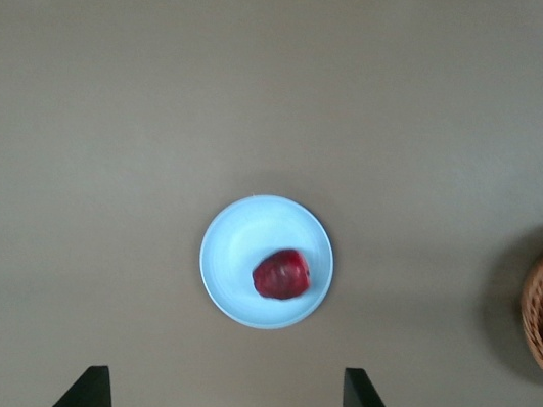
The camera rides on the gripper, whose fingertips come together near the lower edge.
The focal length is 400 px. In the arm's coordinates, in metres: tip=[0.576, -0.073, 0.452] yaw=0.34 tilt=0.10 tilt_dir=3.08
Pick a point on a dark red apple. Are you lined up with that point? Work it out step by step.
Dark red apple: pixel (281, 277)
Going straight down, the gripper lands at: (271, 271)
Gap right in the picture ≈ 0.014 m
Gap up in the picture ≈ -0.008 m
Picture right, in the arm's axes = (cos(yaw), sin(yaw)) = (cos(0.34), sin(0.34)) = (0.943, 0.333)
Picture up, in the arm's axes = (-sin(yaw), cos(yaw)) = (-0.333, 0.943)
Move = gap right × picture right + gap up × picture up = 0.014 × (0.943, 0.333) + (-0.008) × (-0.333, 0.943) = (0.016, -0.003) m
New position = tip + move = (0.576, -0.073) + (0.016, -0.003) = (0.592, -0.076) m
Length of the move = √(0.016² + (-0.003)²) = 0.016 m
Lined up (within 0.02 m)? 0.016 < 0.02, so yes
